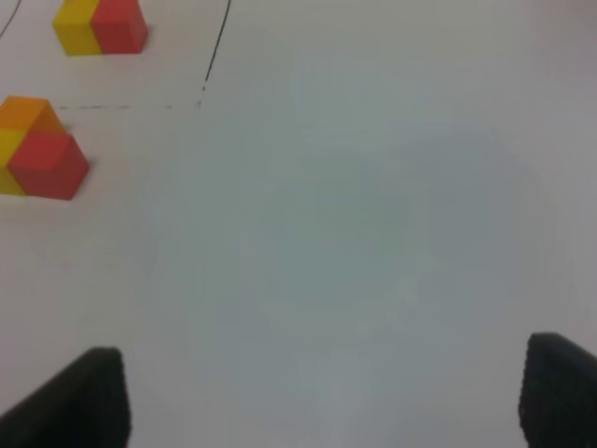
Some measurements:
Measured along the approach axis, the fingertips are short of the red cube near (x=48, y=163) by 0.335m.
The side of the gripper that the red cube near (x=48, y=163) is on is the left.
